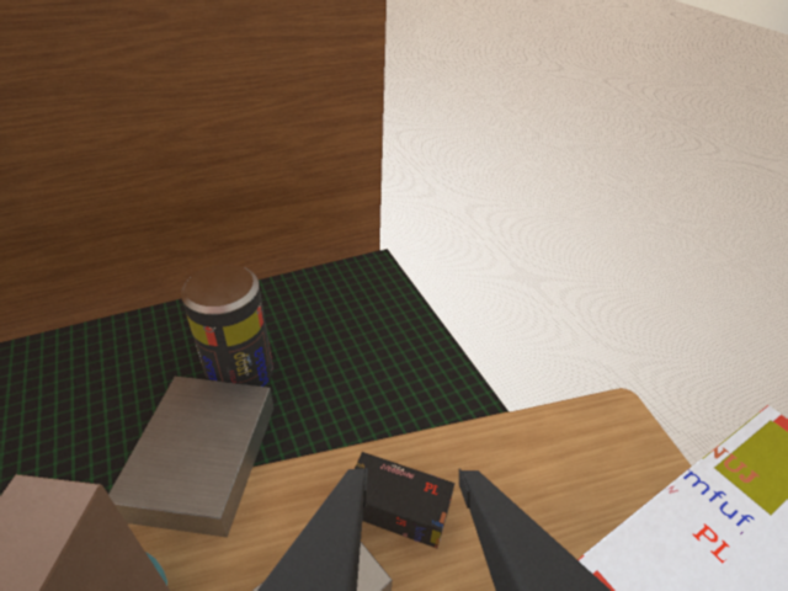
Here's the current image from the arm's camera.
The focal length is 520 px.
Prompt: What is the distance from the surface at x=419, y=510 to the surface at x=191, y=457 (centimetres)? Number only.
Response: 19.0

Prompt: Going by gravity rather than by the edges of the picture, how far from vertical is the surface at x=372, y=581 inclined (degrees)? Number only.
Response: 90

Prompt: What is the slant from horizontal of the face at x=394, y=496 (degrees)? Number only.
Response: 0

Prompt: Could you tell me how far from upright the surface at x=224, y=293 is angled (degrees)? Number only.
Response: 90

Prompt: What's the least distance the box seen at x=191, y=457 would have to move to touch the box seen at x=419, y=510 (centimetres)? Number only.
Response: 8.6

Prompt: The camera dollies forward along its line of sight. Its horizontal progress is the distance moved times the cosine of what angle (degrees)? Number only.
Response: 41

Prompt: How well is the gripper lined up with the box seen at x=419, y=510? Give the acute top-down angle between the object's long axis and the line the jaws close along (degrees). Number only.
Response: 20

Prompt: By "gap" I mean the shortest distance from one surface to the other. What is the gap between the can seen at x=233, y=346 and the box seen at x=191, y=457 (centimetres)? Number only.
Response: 0.5

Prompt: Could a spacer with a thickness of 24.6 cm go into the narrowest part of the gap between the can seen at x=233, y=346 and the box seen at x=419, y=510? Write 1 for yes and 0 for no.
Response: 0

